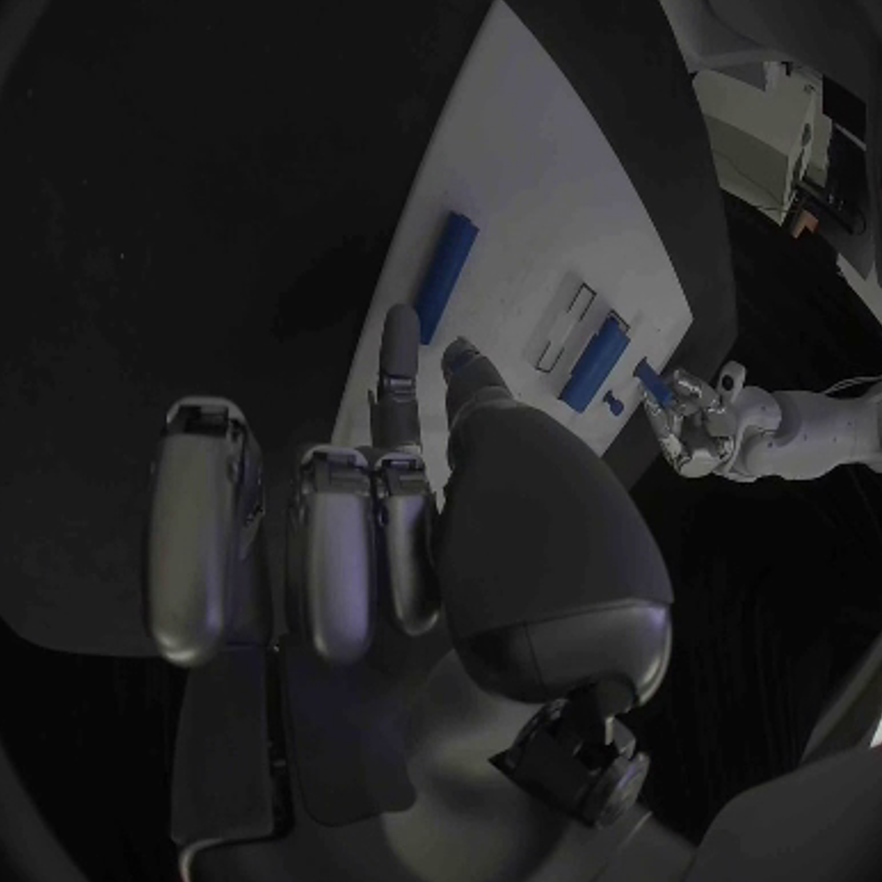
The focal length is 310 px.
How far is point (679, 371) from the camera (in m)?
0.290
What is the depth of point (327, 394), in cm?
15.3
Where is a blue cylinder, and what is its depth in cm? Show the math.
Position in the image: (602, 355)
Edge pixels: (569, 404), (621, 323)
Apparent span = √((621 − 569)² + (404 − 323)²) = 96 px
True span ≈ 6.1 cm
Depth = focal length × true span / apparent span = 310 × 6.1 / 96 = 19.7 cm
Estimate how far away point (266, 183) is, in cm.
9.0
